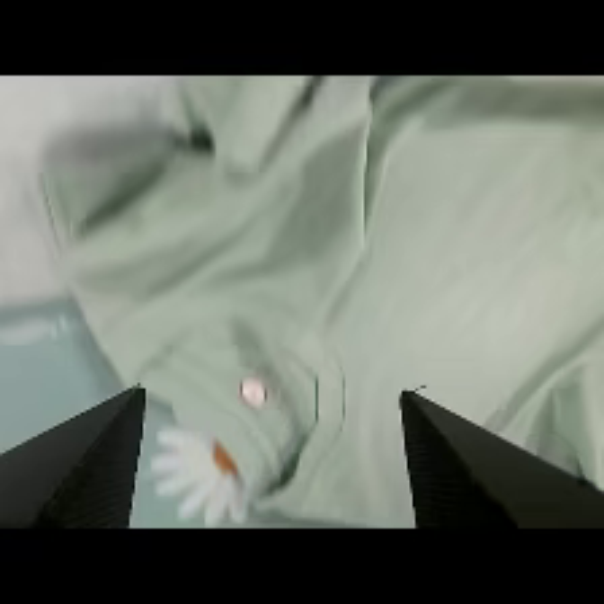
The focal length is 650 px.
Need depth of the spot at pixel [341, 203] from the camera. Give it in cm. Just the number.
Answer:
39.1
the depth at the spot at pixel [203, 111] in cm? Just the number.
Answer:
33.9
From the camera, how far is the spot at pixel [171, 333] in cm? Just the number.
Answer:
37.4
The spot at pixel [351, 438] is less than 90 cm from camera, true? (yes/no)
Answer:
Yes
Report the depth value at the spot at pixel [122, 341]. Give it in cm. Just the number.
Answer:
36.4
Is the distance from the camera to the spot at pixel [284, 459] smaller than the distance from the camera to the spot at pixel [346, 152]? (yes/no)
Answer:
No
